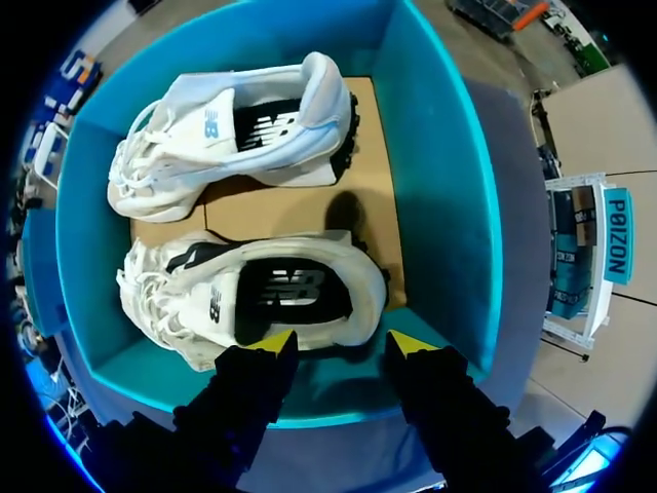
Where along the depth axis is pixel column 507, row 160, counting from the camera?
23.5cm.

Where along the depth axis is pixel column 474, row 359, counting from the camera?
10.8cm.

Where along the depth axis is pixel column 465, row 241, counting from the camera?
11.4cm.

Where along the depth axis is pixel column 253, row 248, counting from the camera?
11.7cm.

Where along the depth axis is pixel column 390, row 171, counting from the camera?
21.7cm.

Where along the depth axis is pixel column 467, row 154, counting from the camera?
9.5cm.

